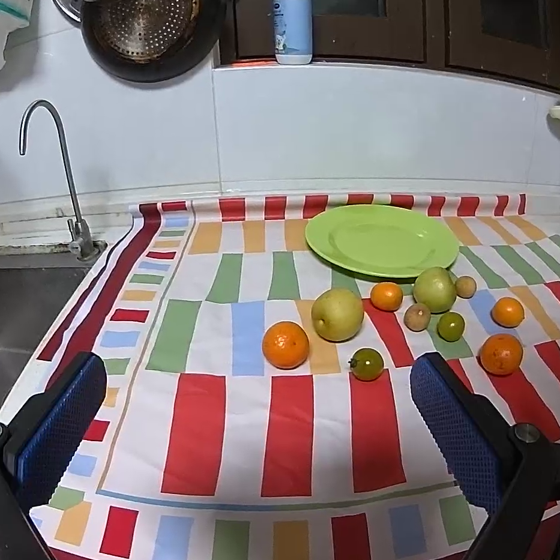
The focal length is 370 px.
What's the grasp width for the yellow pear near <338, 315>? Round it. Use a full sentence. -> The estimated width of the yellow pear near <338, 315> is 5 cm.
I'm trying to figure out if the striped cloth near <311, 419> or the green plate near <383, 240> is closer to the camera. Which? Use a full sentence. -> Of the striped cloth near <311, 419> and the green plate near <383, 240>, the one in front from the camera's view is the striped cloth.
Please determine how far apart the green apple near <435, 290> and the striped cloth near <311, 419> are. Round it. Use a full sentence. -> The vector from the green apple near <435, 290> to the striped cloth near <311, 419> has a length of 19 cm.
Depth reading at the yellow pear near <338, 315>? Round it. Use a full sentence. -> The estimated depth of the yellow pear near <338, 315> from the camera is 32 cm.
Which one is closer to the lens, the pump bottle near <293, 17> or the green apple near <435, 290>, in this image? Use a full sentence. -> The nearer to the camera, of the pump bottle near <293, 17> and the green apple near <435, 290>, is the green apple.
